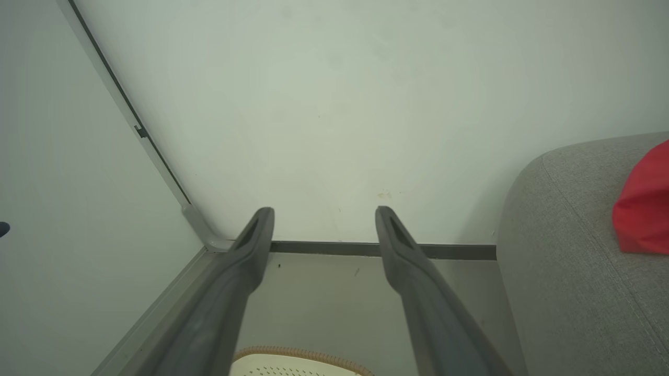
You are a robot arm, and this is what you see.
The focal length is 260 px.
depth of the surface at [612, 30]
Measure in millimeters. A rough figure will do. Leave out the unit. 341
Point to any seat, then give the depth in millimeters. [565, 250], 279 millimetres
